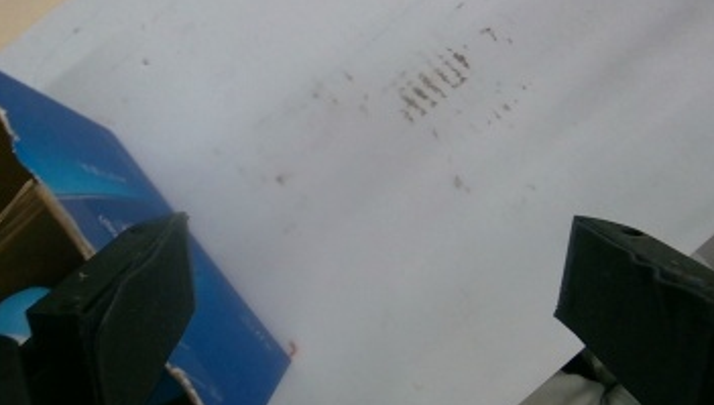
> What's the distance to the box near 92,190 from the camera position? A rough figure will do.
23 centimeters
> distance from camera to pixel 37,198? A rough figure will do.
20 centimeters
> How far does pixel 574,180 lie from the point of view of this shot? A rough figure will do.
36 centimeters
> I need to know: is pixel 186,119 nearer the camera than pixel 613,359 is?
No
